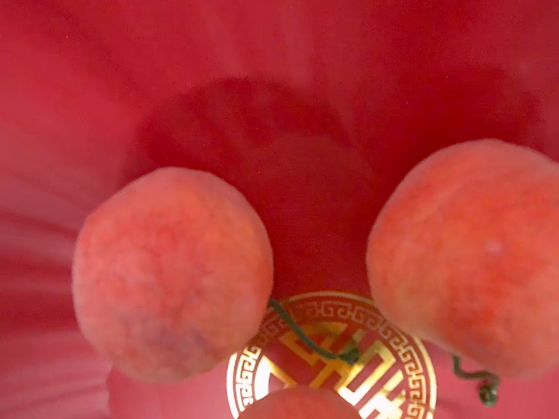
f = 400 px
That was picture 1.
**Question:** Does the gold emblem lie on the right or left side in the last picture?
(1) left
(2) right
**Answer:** 2

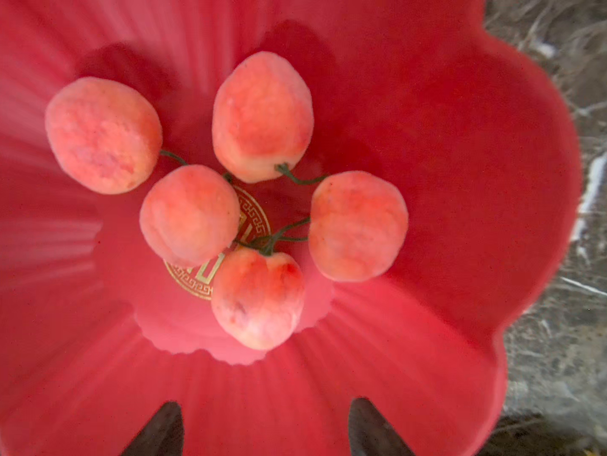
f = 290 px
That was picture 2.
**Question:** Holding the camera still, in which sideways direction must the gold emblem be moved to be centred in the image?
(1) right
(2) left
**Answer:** 1

